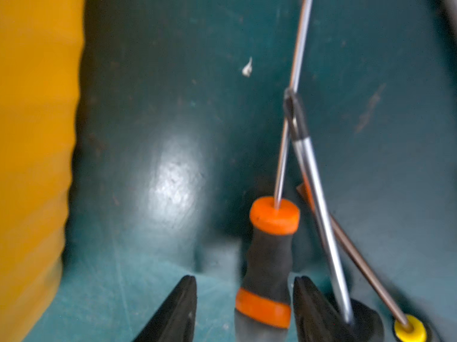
At what distance from the camera does the screwdriver at <263, 309> appear? A rough figure will do. Write numbers in words. -> eight centimetres
